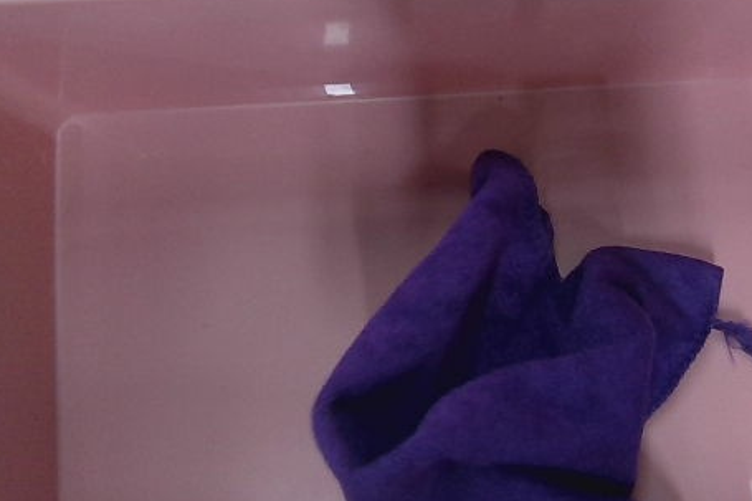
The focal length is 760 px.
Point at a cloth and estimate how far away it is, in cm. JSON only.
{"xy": [491, 400], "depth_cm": 25.7}
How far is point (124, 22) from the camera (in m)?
0.224
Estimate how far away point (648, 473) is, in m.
0.295
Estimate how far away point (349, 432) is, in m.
0.263
